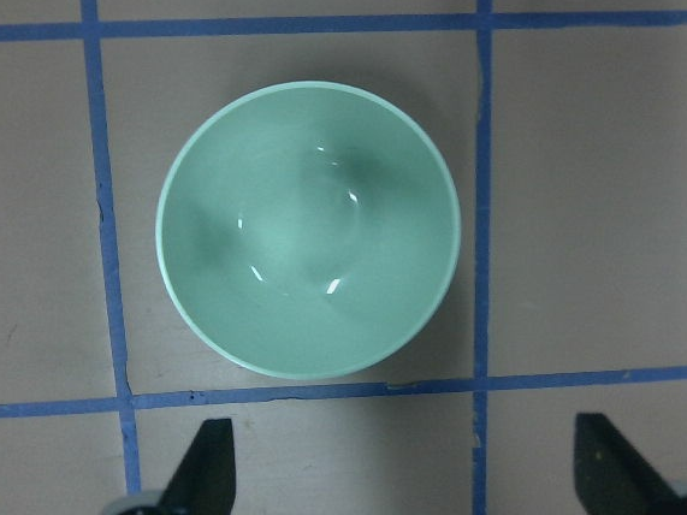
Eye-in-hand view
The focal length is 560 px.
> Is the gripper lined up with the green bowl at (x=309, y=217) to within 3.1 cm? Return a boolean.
False
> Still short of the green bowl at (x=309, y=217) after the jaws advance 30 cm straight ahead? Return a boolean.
False
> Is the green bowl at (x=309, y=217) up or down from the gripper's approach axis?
Up
